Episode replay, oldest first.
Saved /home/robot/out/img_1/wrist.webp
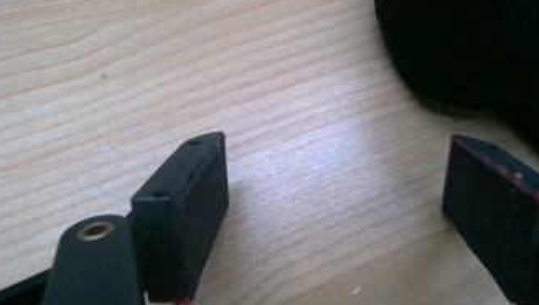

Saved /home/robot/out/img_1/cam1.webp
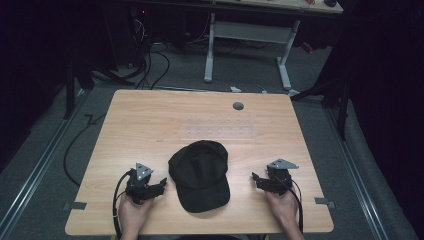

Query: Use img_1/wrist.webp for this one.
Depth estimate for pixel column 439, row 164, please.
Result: 15.9 centimetres.
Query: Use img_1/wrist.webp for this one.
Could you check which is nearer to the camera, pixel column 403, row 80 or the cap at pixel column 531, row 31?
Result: The cap at pixel column 531, row 31.
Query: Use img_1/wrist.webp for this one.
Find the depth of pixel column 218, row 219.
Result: 11.1 centimetres.
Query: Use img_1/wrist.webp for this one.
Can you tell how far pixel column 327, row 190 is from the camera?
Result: 15.3 centimetres.
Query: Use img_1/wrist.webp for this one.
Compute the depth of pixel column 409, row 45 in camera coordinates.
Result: 16.6 centimetres.
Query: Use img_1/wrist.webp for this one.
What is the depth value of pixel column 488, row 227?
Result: 9.1 centimetres.
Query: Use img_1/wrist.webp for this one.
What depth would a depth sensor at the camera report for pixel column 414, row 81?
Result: 17.2 centimetres.
